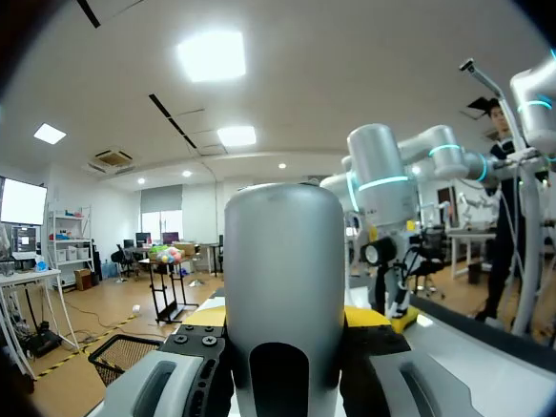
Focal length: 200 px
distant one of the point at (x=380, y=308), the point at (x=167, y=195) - The point at (x=167, y=195).
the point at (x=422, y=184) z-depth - 4.26 meters.
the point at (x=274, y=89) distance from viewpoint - 2.14 meters.
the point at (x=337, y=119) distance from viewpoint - 2.87 meters.
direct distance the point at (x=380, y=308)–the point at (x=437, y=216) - 5.31 meters.
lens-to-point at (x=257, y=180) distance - 5.32 meters.
